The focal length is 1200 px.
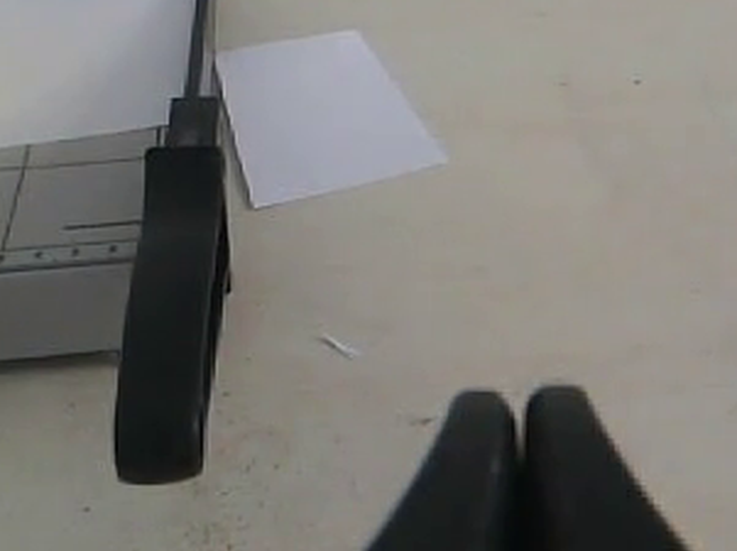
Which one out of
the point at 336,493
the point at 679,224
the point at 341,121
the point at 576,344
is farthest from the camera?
the point at 341,121

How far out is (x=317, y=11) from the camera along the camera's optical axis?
0.55 m

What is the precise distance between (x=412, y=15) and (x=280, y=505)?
280mm

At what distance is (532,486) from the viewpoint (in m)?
0.10

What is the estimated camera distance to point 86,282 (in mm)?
360

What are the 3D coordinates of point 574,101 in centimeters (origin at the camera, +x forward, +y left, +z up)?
(48.7, -8.4, 7.1)

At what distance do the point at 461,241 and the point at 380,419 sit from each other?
86 millimetres

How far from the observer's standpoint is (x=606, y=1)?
55.4 centimetres

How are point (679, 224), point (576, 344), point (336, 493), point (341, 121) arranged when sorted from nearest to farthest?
1. point (336, 493)
2. point (576, 344)
3. point (679, 224)
4. point (341, 121)

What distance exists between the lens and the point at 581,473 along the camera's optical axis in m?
0.10

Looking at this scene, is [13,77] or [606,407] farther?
[13,77]

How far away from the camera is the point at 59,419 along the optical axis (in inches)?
14.40

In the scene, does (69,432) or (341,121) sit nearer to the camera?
(69,432)

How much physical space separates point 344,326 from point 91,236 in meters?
0.08

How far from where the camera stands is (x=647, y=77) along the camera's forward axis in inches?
19.69

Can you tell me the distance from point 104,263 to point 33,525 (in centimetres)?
7.2

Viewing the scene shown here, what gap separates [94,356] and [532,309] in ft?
0.45

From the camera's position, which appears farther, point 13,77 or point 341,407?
point 13,77

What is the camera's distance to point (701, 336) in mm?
378

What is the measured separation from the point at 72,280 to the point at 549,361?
0.14 metres

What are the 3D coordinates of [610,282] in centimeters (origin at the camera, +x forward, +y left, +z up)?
(40.0, -8.1, -0.3)

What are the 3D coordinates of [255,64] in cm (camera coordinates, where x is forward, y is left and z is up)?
(51.7, 4.8, 9.0)

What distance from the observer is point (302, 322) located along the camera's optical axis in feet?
1.29
